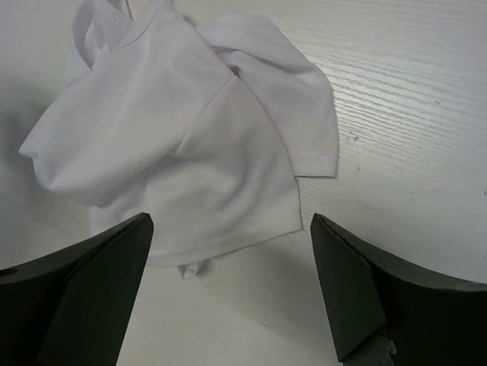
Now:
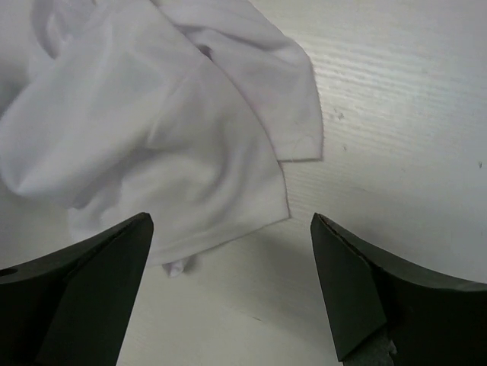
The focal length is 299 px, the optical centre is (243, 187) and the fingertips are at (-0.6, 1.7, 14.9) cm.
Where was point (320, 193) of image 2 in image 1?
[332, 208]
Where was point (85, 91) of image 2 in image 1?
[119, 100]
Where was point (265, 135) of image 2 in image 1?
[284, 151]
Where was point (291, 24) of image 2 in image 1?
[315, 51]
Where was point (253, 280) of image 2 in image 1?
[262, 287]
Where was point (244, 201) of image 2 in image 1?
[260, 211]
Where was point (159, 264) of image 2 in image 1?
[175, 266]
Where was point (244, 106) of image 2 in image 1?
[268, 124]
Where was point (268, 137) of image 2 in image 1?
[287, 154]
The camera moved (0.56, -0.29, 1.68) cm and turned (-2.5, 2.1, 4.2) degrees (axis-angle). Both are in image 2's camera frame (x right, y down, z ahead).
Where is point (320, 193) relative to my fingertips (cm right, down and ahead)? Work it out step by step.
In image 1: (332, 208)
Lens distortion: small
With the camera's turn undone = (332, 208) rotated by (2.5, -2.1, -4.2) degrees = (321, 189)
Shift in y = 189 − 193 = -4 px, too small to triangulate
Depth ≈ 22.0 cm
Right of the camera = (x − centre x) × depth / focal length = (320 − 243) × 22.0 / 299 = 5.7 cm
Down from the camera = (y − centre y) × depth / focal length = (193 − 187) × 22.0 / 299 = 0.4 cm
Offset = (right, down, depth) − fingertips = (5.7, 0.4, 22.0) − (-0.6, 1.7, 14.9) = (6.3, -1.3, 7.1) cm
Would closing now pinch that exact spot? no
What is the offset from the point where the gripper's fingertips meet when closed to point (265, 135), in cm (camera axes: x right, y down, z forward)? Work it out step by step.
In image 1: (284, 151)
Lens distortion: small
With the camera's turn undone = (284, 151) rotated by (2.5, -2.1, -4.2) degrees = (270, 135)
Shift in x = 270 − 265 = 5 px, too small to triangulate
Depth ≈ 22.9 cm
Right of the camera = (x − centre x) × depth / focal length = (265 − 243) × 22.9 / 299 = 1.7 cm
Down from the camera = (y − centre y) × depth / focal length = (135 − 187) × 22.9 / 299 = -4.0 cm
Offset = (right, down, depth) − fingertips = (1.7, -4.0, 22.9) − (-0.6, 1.7, 14.9) = (2.3, -5.7, 8.0) cm
Would closing now pinch that exact spot? no
